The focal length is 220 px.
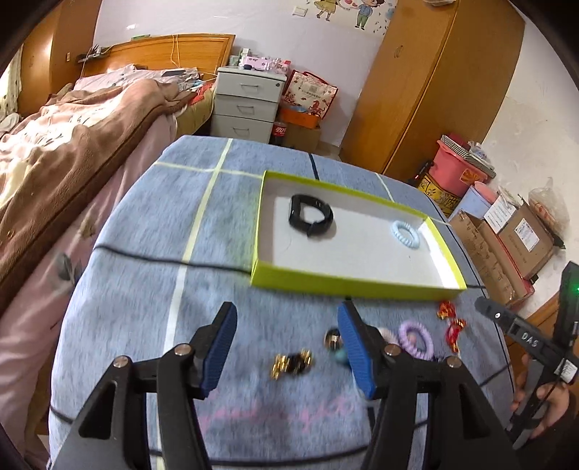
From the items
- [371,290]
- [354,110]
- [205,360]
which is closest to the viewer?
[205,360]

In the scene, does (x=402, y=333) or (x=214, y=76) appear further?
(x=214, y=76)

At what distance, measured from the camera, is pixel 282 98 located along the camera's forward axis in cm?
130.8

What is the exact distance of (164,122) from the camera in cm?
58.4

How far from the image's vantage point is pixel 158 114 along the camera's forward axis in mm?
533

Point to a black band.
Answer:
[311,213]

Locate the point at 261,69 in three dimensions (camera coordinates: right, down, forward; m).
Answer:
(-0.158, -1.139, 1.069)

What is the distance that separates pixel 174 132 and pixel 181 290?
78.9cm

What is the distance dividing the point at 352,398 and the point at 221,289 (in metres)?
0.140

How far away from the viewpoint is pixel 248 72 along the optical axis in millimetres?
920

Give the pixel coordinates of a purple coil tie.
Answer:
[415, 340]

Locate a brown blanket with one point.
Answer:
(72, 144)

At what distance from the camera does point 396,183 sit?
17.14 inches

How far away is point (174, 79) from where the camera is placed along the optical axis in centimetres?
91.9

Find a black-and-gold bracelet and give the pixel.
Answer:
(292, 362)

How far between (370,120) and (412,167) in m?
0.461

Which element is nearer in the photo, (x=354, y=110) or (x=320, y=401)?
(x=320, y=401)

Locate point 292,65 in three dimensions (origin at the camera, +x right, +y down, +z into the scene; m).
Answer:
(0.045, -1.339, 1.213)

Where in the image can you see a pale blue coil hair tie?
(406, 234)

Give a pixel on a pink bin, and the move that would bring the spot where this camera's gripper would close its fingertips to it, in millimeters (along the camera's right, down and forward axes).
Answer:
(460, 166), offset (837, -430, 645)

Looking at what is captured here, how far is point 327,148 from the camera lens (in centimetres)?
173.4

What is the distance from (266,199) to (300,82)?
1442mm

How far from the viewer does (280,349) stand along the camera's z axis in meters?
0.159
